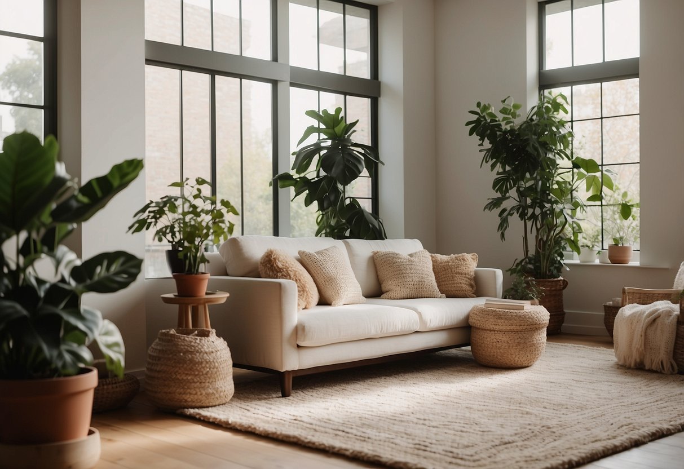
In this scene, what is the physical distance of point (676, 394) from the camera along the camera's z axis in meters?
4.07

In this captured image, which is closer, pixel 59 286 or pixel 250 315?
pixel 59 286

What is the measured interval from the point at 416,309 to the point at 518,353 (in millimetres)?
753

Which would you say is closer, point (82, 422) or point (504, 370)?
point (82, 422)

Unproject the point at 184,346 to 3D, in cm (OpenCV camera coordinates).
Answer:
(-82, 58, 379)

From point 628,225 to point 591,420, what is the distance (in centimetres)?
354

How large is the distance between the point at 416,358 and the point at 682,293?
193 centimetres

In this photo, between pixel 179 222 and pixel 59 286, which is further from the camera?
pixel 179 222

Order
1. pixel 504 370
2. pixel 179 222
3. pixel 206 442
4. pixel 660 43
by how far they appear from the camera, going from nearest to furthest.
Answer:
1. pixel 206 442
2. pixel 179 222
3. pixel 504 370
4. pixel 660 43

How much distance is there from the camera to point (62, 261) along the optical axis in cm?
279

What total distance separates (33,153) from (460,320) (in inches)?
127

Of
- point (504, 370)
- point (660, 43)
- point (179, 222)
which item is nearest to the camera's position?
point (179, 222)

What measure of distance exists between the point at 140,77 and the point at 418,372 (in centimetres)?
271

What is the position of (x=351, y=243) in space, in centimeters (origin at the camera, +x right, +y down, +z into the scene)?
(7, 7, 542)

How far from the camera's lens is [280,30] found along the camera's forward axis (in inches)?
248

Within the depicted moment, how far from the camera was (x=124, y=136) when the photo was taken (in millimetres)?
4727

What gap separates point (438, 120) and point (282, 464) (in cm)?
527

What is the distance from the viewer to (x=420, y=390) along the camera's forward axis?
4.29m

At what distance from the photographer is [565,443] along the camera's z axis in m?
3.09

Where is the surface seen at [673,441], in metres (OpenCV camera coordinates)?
(1.47, 0.92, 3.22)

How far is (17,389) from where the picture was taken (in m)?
2.64

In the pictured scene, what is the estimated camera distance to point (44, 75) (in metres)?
4.63

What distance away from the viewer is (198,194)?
4.08 m
